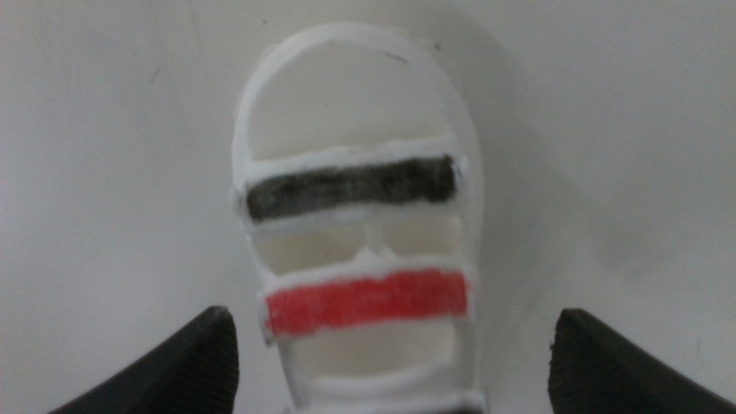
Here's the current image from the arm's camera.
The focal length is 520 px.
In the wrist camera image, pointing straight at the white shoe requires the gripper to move up.
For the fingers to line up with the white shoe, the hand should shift 0.7 cm to the left.
